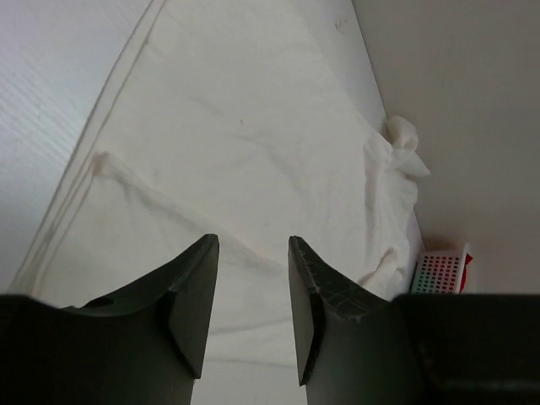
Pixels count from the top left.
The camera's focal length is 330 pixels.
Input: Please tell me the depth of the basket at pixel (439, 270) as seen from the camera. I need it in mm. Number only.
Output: 748
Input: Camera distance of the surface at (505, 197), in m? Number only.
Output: 0.628
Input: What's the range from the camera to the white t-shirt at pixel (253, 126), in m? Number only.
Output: 0.325
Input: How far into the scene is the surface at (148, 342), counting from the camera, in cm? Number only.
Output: 6.5
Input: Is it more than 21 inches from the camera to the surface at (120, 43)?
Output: No.
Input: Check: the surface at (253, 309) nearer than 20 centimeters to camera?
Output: No.
